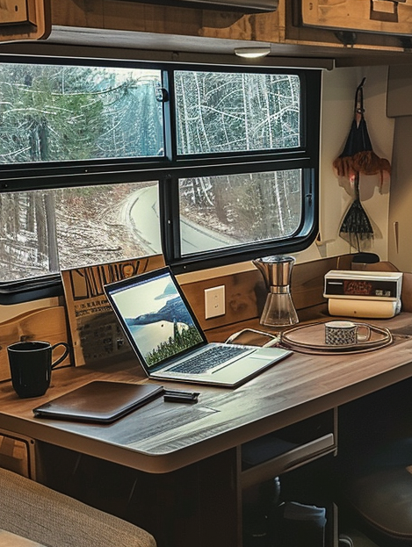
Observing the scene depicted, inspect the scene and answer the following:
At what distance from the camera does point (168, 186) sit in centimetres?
288

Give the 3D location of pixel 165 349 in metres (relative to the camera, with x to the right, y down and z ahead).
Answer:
(-0.11, 0.22, 2.57)

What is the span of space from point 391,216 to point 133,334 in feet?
4.99

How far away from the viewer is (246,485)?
89.2 inches

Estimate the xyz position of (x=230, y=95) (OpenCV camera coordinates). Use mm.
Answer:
(86, -610, 3112)

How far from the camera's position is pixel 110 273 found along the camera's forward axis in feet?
8.52

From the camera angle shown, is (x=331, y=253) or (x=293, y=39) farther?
(x=331, y=253)

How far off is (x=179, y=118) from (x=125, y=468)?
1134mm

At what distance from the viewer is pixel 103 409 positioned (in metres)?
2.14

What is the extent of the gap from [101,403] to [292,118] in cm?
157

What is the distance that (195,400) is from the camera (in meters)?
2.23

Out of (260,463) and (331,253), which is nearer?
(260,463)

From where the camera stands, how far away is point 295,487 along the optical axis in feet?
9.00

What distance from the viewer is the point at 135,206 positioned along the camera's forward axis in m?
2.81

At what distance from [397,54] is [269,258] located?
811 mm

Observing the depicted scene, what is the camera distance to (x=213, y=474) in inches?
89.5

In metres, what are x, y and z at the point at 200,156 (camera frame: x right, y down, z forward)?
(-0.02, -0.38, 2.96)

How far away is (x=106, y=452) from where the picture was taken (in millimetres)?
1959

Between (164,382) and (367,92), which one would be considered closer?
(164,382)

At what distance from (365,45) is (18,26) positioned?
4.07 feet

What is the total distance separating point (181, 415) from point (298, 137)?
1552 mm
